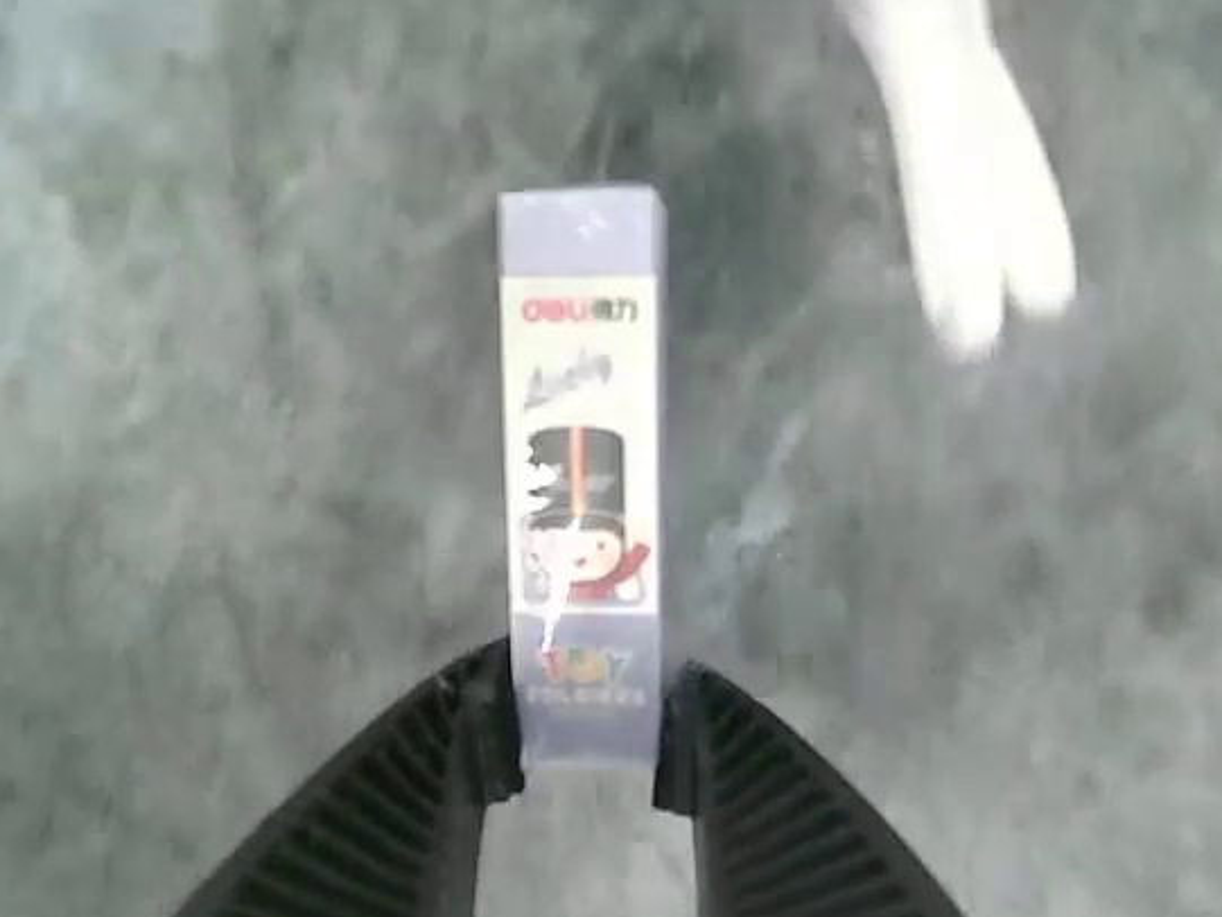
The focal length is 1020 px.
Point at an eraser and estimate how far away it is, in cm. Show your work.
Pixel: (579, 520)
Endpoints: (581, 188), (581, 764)
Size in pixels = 764 − 188 = 576 px
True size ≈ 6.8 cm
Distance = focal length × true size ÷ size in pixels = 1020 × 6.8 ÷ 576 = 12.0 cm
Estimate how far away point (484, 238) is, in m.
0.131
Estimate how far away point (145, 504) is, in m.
0.144
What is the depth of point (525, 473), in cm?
11.7
